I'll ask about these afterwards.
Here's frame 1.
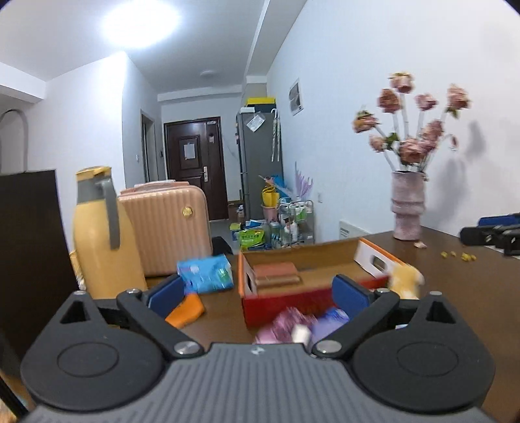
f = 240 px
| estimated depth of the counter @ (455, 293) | 0.4 meters |
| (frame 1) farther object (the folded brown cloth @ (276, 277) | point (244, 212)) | point (244, 212) |
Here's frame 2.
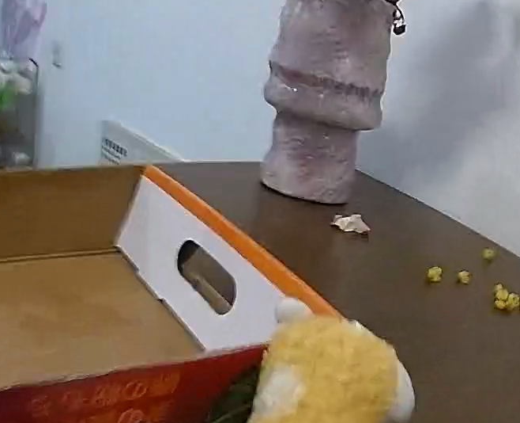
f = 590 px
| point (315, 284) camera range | 0.5 meters |
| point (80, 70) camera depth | 1.7 meters |
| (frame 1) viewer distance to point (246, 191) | 3.2 meters |
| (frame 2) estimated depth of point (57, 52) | 1.8 meters |
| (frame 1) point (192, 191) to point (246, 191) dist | 2.7 meters |
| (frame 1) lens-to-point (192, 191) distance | 0.6 meters |
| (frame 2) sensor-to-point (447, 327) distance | 0.4 meters |
